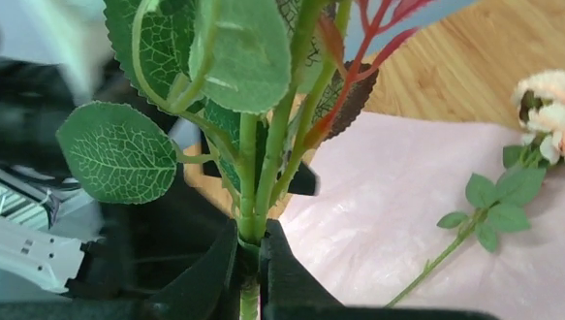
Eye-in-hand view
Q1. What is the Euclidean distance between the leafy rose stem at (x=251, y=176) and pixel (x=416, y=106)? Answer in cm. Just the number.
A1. 53.0

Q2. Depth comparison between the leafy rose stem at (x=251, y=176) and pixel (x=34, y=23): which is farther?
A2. pixel (x=34, y=23)

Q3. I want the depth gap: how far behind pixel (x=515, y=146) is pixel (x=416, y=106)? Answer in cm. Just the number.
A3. 12.1

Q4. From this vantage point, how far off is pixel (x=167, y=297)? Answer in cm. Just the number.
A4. 7.9

